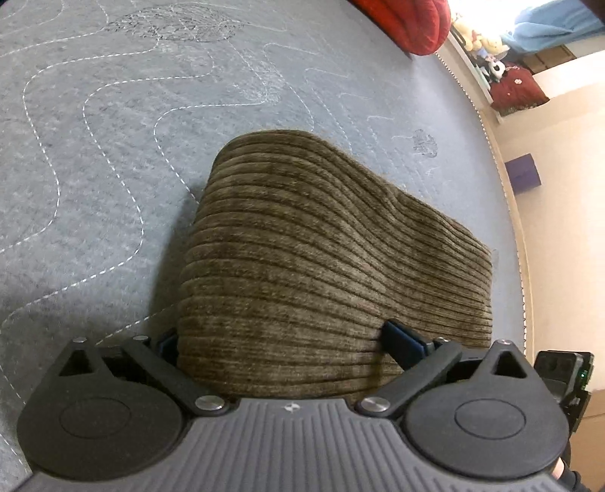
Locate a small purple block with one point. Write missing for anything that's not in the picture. <523, 174>
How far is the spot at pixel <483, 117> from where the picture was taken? about 126.8cm
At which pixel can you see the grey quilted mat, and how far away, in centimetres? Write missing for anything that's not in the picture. <113, 151>, 11.8cm
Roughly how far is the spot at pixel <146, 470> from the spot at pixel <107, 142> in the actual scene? about 14.6cm
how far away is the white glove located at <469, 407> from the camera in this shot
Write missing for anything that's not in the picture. missing
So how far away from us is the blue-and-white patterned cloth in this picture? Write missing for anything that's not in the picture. missing
